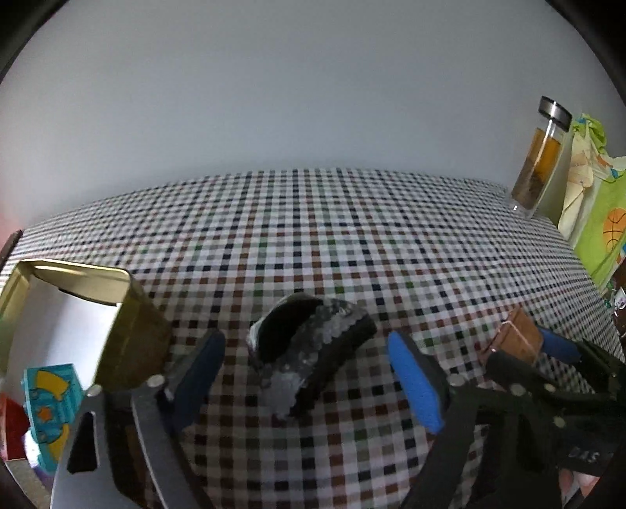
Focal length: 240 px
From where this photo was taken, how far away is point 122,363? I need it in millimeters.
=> 79mm.
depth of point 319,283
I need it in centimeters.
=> 16.3cm.
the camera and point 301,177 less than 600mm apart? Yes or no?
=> Yes.
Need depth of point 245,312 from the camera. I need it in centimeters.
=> 14.5cm.
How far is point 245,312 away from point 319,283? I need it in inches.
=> 2.1in.
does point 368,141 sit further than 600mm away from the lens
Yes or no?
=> No.
